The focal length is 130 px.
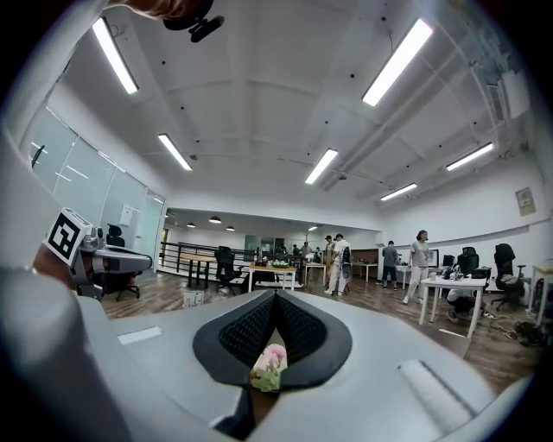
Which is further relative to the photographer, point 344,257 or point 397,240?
point 397,240

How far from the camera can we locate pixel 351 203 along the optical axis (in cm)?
444.4

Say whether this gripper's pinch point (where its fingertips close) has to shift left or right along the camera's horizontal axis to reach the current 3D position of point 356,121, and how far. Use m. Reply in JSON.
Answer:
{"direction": "right", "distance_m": 1.552}

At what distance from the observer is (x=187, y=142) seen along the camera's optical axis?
2.731 meters

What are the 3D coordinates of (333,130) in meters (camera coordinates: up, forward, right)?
(2.002, 2.298, 1.183)

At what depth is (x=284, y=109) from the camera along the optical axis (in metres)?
2.021

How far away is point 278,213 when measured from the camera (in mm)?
3958

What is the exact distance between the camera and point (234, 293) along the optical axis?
262.9 centimetres

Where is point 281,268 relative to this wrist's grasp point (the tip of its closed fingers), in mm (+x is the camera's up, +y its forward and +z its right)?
(-861, 2573, 90)

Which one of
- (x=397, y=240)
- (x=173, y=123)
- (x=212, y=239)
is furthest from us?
(x=212, y=239)

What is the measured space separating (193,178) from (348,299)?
5691mm

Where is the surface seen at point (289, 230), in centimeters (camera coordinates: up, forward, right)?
(-26.0, 550.2, 49.5)

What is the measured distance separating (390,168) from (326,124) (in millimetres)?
2274

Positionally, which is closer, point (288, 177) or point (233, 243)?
point (288, 177)

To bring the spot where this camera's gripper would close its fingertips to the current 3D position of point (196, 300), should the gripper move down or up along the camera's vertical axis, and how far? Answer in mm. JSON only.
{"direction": "down", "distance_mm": 303}

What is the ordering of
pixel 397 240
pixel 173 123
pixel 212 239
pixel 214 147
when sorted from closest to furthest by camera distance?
pixel 173 123 → pixel 214 147 → pixel 397 240 → pixel 212 239

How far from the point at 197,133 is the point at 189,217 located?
341.6 centimetres

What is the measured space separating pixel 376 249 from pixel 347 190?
2746 millimetres

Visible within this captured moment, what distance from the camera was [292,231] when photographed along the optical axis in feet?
18.082

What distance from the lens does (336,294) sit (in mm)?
3012

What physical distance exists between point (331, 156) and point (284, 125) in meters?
1.275

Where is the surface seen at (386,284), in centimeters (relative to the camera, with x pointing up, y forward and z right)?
(-199.7, 338.7, 365.7)

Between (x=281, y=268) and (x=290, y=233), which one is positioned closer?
(x=281, y=268)

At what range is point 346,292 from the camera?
3154 millimetres

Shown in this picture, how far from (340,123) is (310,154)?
111.2 centimetres

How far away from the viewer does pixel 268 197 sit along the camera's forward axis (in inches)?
157.95

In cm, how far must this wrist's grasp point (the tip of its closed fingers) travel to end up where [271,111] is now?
304.0
